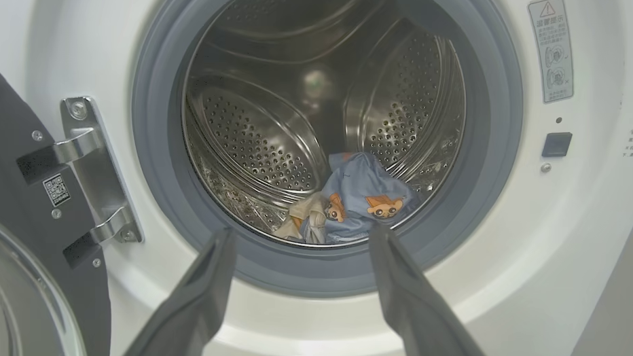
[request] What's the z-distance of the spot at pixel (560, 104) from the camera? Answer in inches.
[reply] 11.0
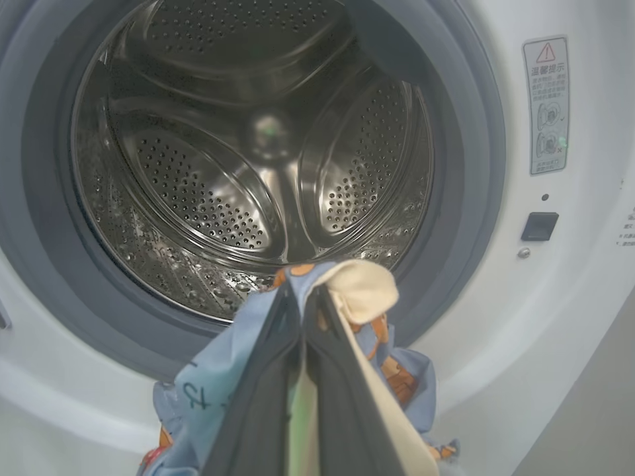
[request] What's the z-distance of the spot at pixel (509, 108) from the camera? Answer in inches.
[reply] 7.6
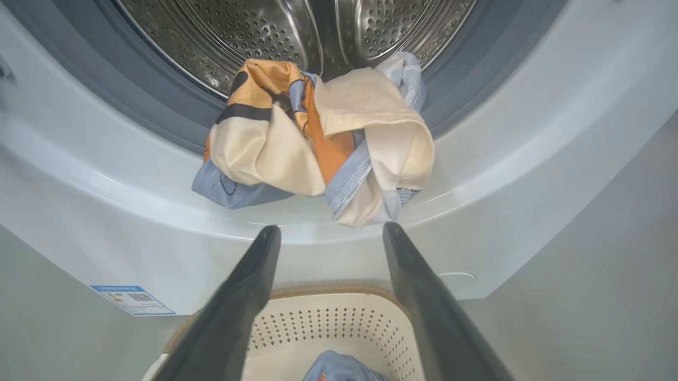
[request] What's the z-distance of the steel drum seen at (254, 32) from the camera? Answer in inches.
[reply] 17.6
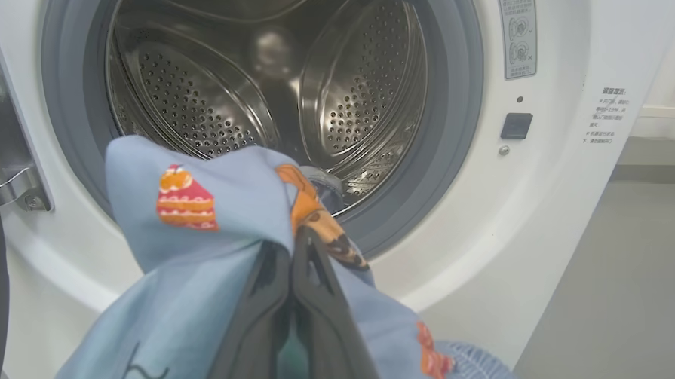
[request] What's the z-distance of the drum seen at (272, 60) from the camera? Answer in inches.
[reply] 22.4
